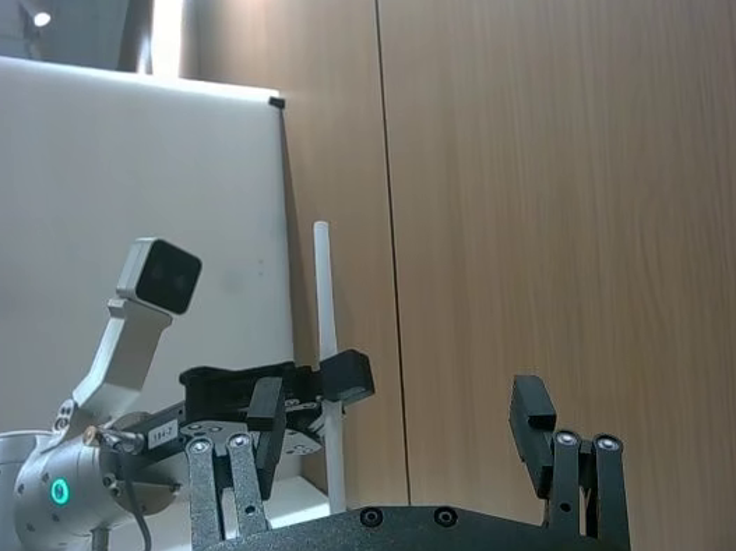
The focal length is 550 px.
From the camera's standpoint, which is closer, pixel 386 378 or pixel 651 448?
pixel 651 448

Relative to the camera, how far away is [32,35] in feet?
10.800

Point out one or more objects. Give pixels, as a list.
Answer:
- straw [326,346]

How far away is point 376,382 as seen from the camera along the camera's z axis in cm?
73.2

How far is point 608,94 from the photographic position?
1.294 ft

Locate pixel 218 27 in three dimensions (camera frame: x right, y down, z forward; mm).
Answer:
(-387, -645, 1412)

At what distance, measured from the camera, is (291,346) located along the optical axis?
3.283 ft

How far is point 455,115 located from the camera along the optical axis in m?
0.555

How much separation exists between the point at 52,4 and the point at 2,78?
2.938m

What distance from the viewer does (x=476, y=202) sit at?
0.532 metres

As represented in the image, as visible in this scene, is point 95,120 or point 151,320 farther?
point 95,120

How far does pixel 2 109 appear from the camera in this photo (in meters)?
0.778

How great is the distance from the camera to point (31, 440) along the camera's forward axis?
341 mm

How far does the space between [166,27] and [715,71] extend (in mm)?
2349

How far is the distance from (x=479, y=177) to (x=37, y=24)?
3647 mm

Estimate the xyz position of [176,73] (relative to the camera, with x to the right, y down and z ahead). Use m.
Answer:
(-0.720, -0.762, 2.049)

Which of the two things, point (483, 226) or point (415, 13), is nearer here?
point (483, 226)

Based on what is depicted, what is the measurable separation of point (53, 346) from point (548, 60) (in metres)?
0.766
